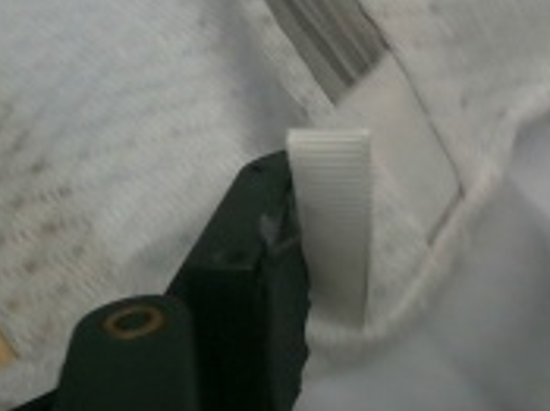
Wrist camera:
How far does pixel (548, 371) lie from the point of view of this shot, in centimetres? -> It's about 12.4 cm away.
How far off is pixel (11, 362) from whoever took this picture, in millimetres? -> That's 128 mm.
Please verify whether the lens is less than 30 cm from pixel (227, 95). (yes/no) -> Yes
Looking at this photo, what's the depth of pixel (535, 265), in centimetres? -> Around 11.9 cm.
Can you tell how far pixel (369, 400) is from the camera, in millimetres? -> 115 mm from the camera.
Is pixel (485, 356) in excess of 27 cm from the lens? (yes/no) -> No
